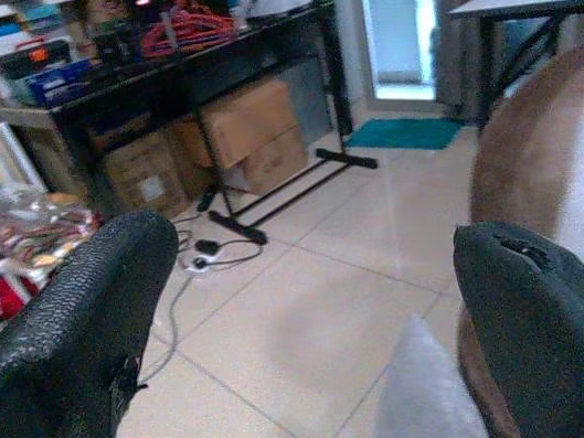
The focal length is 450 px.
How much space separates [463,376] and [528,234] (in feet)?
2.135

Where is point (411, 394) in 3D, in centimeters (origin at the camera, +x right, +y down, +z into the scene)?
(16.5, 24.2, 63.1)

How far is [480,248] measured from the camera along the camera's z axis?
9.2cm

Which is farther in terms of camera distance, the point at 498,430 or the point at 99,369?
the point at 498,430

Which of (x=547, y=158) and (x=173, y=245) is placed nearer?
(x=173, y=245)

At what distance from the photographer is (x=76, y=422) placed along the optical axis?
6.4cm

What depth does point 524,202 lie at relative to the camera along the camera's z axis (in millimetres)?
666

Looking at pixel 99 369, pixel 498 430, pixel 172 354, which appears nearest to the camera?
pixel 99 369

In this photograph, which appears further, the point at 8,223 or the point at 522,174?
the point at 8,223

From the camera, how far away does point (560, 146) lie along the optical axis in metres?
0.664

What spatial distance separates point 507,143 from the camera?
0.680 meters

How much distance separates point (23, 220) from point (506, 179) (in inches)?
50.36

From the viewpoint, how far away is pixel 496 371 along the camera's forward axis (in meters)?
0.090

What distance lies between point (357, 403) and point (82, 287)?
3.486 feet

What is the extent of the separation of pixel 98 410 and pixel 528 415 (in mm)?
71

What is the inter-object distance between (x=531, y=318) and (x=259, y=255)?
152.7 cm

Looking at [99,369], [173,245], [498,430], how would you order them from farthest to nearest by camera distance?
[498,430] > [173,245] > [99,369]

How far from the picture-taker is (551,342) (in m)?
0.071

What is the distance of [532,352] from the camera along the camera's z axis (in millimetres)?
76

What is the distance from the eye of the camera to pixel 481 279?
0.298ft

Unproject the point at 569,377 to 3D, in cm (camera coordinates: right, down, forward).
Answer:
(4.0, 2.3, 6.7)

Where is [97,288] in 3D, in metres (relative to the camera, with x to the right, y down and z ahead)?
(-0.029, 0.011, 0.067)

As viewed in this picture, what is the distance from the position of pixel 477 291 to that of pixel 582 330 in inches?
1.13
